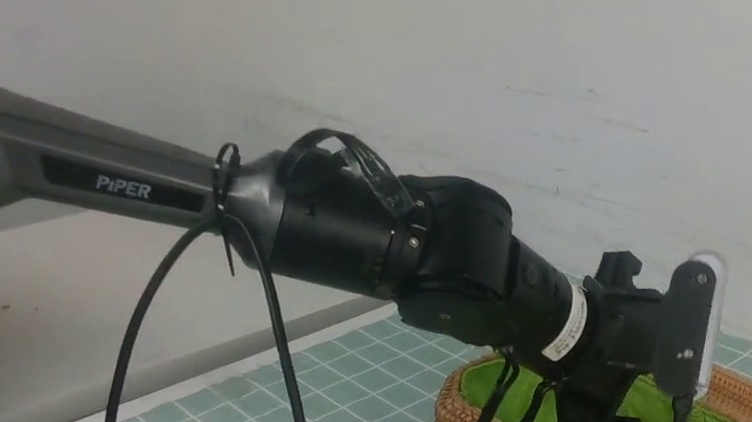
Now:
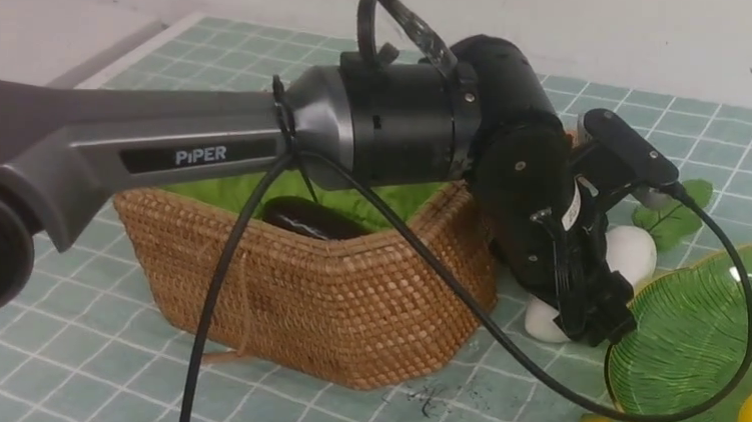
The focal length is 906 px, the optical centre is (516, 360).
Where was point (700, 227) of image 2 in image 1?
out of view
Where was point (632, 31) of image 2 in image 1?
out of view
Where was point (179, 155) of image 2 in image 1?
moved
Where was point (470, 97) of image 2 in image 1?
moved
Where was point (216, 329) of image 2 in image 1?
out of view
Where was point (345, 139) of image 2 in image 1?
moved
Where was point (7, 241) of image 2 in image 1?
moved
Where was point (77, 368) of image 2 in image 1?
out of view
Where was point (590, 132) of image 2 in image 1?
moved
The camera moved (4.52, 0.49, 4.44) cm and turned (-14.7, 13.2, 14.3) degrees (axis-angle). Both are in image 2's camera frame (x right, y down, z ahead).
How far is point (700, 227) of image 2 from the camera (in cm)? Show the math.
Same point in image 1: out of view, so can't triangulate
Estimated depth: about 76.9 cm
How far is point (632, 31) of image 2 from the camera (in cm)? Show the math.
Same point in image 1: out of view, so can't triangulate
Estimated depth: about 91.8 cm
